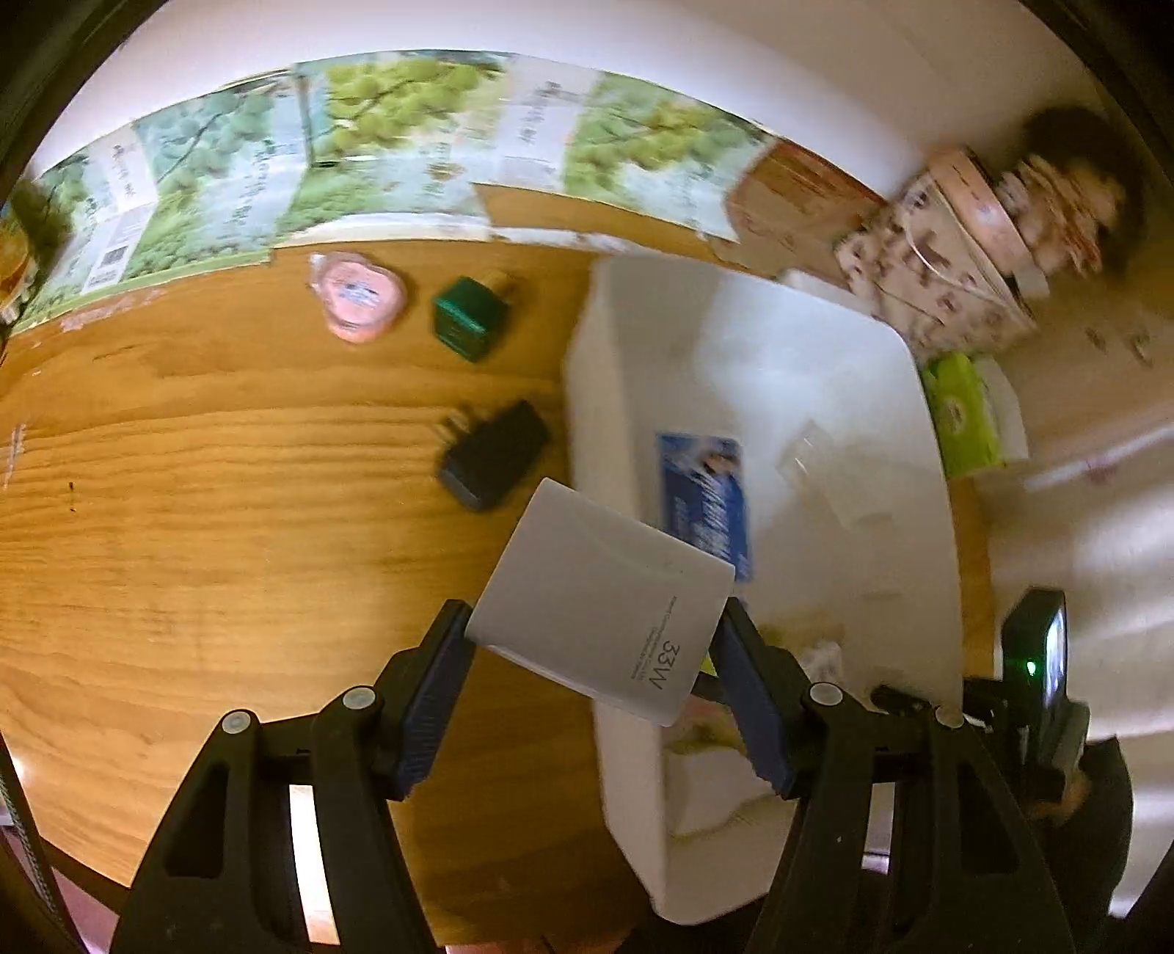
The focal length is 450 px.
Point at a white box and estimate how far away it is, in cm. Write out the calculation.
Pixel: (602, 601)
Edge pixels: (565, 686), (642, 523)
Size in pixels = sqrt((642 - 565)^2 + (686 - 523)^2) = 180 px
Real size: about 4.2 cm
Depth = focal length * real size / size in pixels = 450 * 4.2 / 180 = 10.5 cm
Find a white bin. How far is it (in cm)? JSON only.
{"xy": [624, 748], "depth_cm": 17.1}
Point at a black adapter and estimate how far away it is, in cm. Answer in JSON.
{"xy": [493, 453], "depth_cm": 21.3}
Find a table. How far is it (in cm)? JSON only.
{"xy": [219, 514], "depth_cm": 18.0}
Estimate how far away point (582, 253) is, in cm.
28.7
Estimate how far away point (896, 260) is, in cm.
31.7
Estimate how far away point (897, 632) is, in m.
0.263
